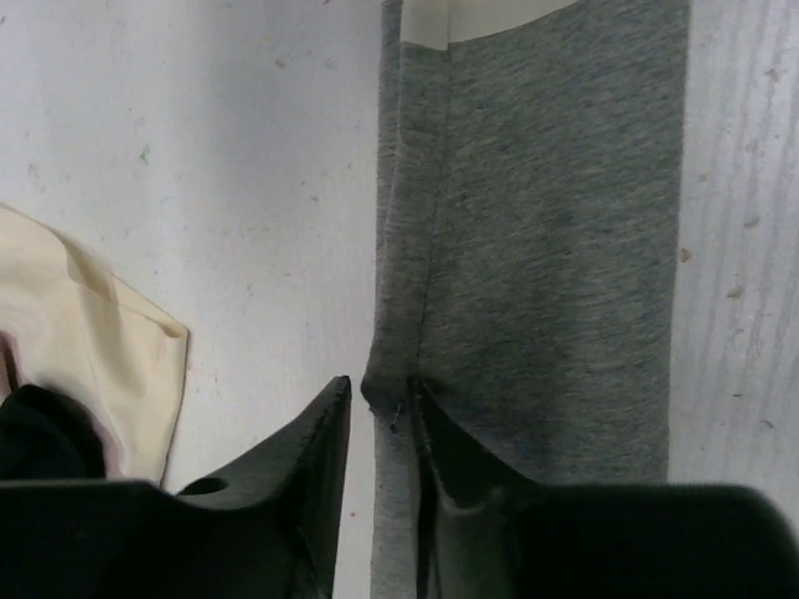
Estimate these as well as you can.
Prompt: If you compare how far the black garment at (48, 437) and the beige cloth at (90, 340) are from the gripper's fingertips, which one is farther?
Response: black garment

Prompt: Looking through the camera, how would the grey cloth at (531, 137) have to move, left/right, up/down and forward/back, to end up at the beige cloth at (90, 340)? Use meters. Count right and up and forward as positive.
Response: -0.167, -0.059, +0.076

